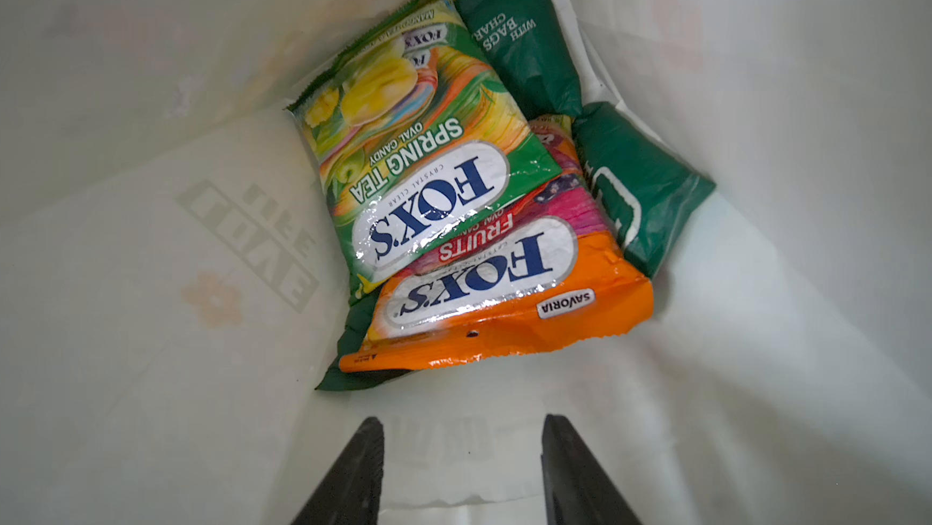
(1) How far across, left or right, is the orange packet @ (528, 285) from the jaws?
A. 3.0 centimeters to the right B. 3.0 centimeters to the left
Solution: A. 3.0 centimeters to the right
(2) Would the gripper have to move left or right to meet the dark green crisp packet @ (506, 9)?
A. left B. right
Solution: B. right
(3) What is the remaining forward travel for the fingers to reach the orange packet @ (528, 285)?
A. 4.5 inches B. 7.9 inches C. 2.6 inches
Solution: C. 2.6 inches
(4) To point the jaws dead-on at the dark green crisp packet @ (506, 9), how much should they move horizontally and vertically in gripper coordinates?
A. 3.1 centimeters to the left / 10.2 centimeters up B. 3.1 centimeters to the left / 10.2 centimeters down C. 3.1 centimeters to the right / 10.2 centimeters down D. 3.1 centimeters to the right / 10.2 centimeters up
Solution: D. 3.1 centimeters to the right / 10.2 centimeters up
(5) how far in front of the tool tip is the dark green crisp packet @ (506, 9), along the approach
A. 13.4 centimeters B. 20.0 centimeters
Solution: B. 20.0 centimeters
